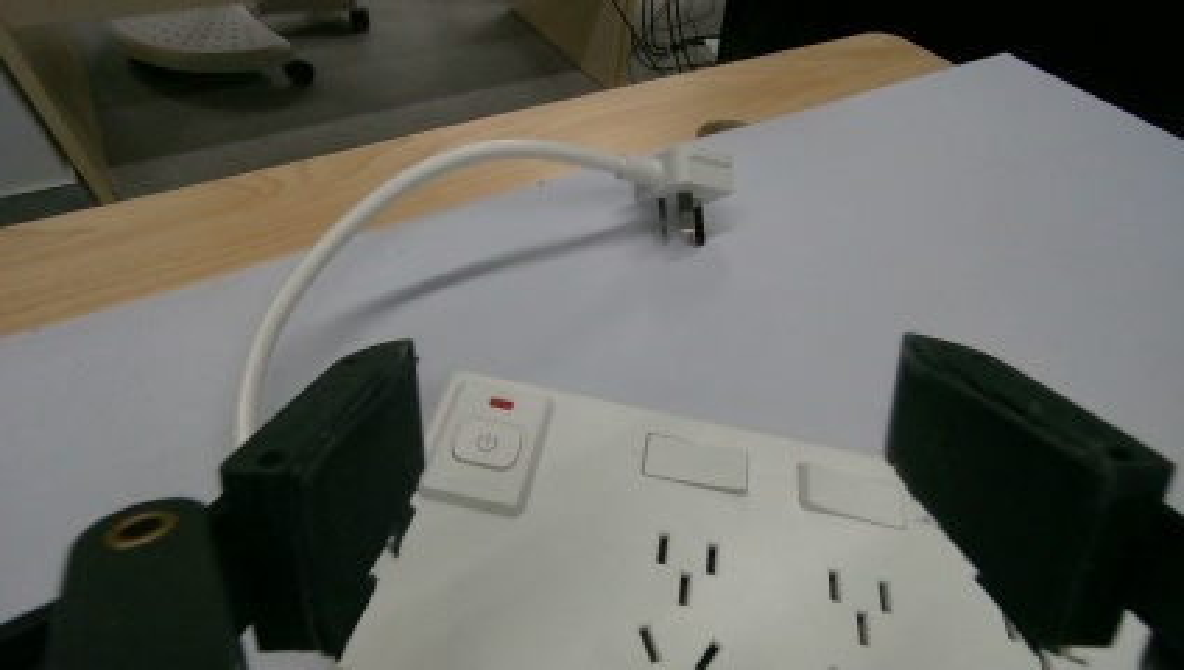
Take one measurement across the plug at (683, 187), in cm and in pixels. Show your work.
Physical span ≈ 3.9 cm
Edges: (662, 229), (705, 148)
Span in pixels = √((705 - 662)² + (229 - 148)²) = 92 px
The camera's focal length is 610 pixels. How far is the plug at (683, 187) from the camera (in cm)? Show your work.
Distance from the camera = focal length · physical span / span in pixels = 610 · 3.9 / 92 = 25.9 cm
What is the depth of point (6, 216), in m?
1.088
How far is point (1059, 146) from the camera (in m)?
0.364
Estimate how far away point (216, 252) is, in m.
0.272
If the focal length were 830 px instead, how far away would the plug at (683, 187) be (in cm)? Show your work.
Distance from the camera = focal length · physical span / span in pixels = 830 · 3.9 / 92 = 35.2 cm
